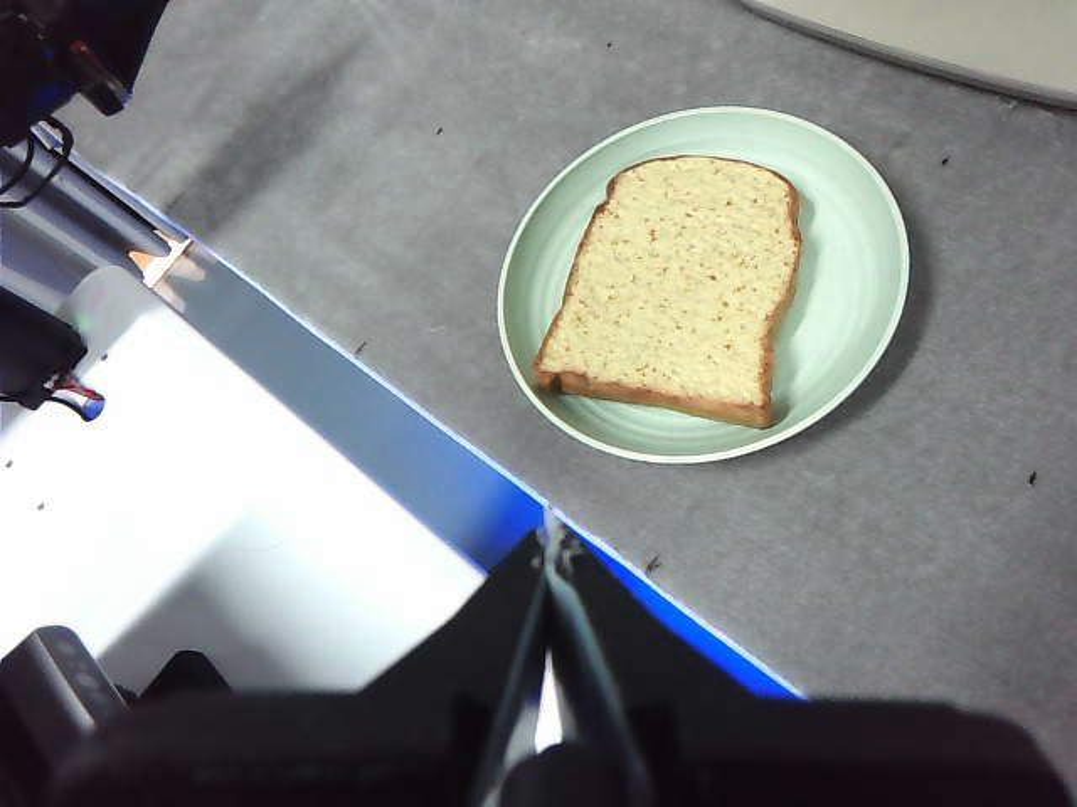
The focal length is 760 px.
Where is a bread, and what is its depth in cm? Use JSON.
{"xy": [682, 281], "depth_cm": 37.4}
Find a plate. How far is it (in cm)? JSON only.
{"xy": [835, 332], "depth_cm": 36.0}
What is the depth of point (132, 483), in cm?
45.5
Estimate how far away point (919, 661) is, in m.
0.30
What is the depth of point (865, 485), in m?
0.33
